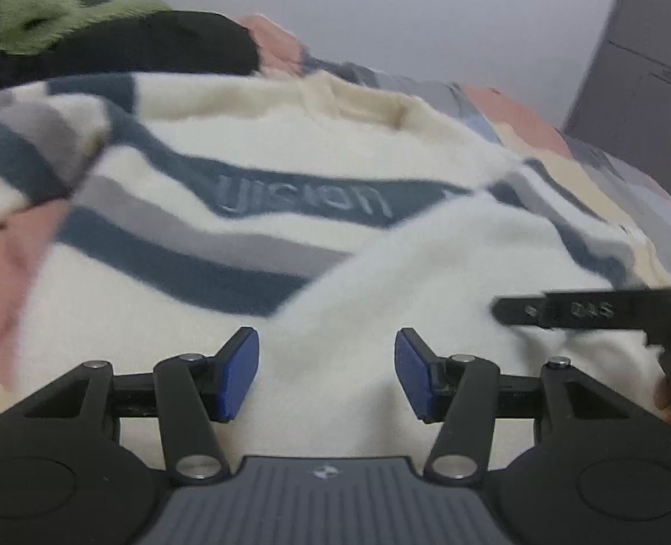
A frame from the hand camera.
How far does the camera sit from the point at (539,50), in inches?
64.6 inches
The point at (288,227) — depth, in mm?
270 millimetres
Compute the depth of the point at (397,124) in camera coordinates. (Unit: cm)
50.2 centimetres
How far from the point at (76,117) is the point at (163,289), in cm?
15.8 centimetres
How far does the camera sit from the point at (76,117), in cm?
25.2 centimetres
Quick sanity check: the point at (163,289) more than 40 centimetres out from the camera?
no
